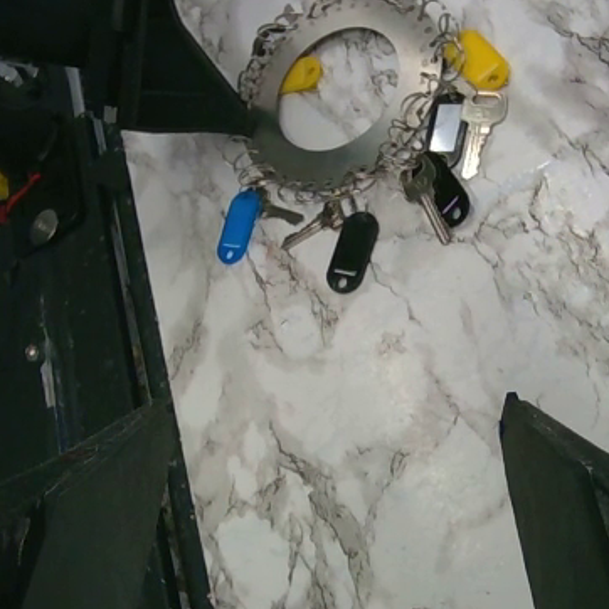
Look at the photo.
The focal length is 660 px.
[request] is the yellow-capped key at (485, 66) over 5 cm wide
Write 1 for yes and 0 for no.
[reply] 0
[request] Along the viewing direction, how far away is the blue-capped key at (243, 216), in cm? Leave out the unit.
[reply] 41.3
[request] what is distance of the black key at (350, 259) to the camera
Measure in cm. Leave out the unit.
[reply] 36.6
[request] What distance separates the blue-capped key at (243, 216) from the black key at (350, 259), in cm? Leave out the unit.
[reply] 8.9
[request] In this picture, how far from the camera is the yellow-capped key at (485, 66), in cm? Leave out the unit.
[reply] 36.3
